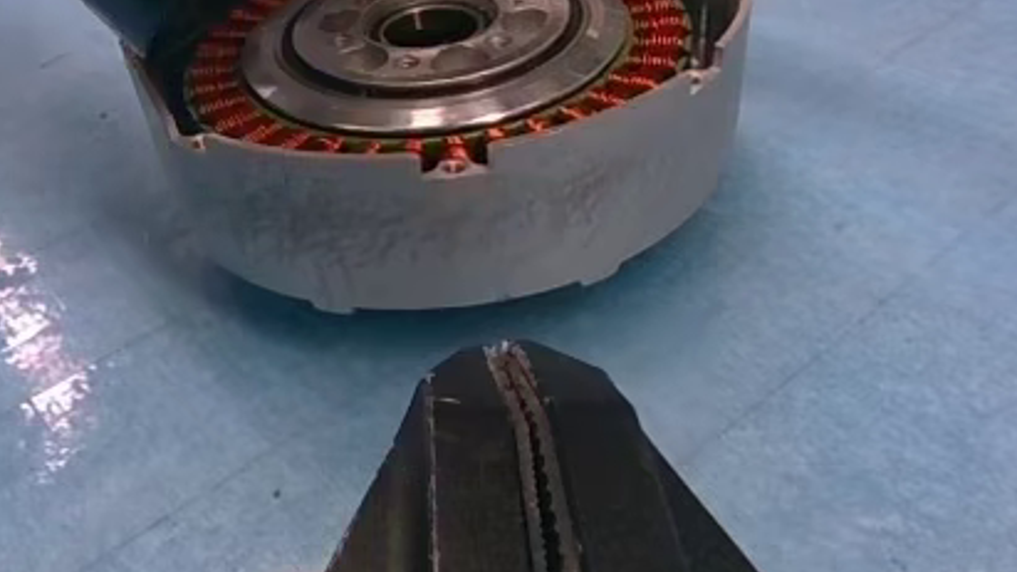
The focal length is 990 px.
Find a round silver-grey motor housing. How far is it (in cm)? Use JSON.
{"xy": [337, 231], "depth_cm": 14.2}
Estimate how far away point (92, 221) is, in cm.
19.0
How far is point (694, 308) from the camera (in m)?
0.16
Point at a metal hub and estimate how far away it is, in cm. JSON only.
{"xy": [436, 43], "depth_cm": 16.3}
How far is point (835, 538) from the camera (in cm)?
12.4
